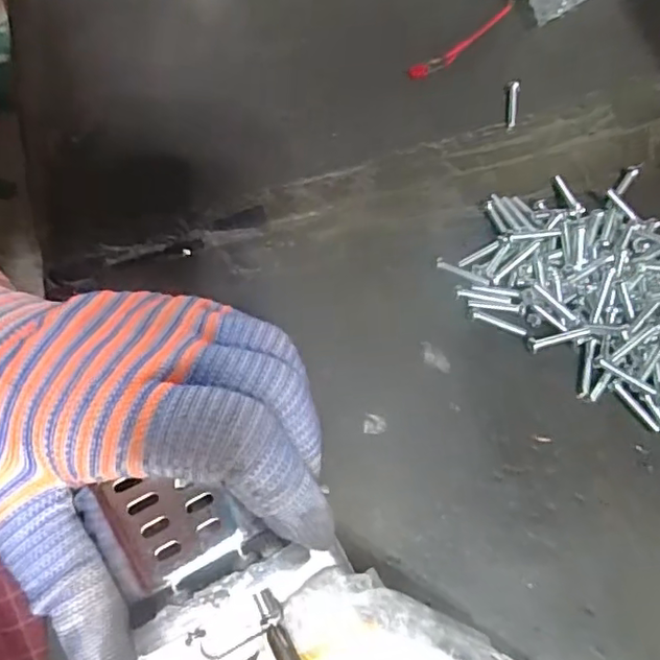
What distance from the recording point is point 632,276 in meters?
0.234

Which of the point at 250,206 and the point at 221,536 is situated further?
the point at 250,206

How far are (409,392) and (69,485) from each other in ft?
0.396

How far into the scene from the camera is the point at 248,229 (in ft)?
0.857

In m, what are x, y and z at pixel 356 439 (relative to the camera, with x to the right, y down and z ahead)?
(0.010, 0.040, 0.226)

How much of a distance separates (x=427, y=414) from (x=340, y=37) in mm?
198

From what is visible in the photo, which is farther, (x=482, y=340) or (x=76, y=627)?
(x=482, y=340)

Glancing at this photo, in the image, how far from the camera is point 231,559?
6.74 inches

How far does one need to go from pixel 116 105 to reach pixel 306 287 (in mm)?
134

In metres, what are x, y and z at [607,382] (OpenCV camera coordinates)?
(0.103, 0.020, 0.230)

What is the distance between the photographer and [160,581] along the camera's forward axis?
0.168 meters

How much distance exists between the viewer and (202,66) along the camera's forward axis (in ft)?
0.992

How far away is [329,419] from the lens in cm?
22.9

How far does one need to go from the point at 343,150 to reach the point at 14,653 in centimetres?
28.1

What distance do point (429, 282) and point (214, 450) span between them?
12.5 centimetres

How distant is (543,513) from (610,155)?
0.162 meters

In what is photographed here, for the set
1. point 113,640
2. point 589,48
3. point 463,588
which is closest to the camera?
point 113,640

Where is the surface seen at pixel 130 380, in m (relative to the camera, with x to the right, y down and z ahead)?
(-0.054, 0.014, 0.166)

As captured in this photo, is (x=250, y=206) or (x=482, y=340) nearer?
(x=482, y=340)

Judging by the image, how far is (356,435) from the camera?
22.6cm

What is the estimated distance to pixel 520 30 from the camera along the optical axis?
30.8 cm

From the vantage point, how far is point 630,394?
8.99 inches

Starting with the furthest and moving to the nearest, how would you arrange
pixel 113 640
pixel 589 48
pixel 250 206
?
pixel 589 48 → pixel 250 206 → pixel 113 640
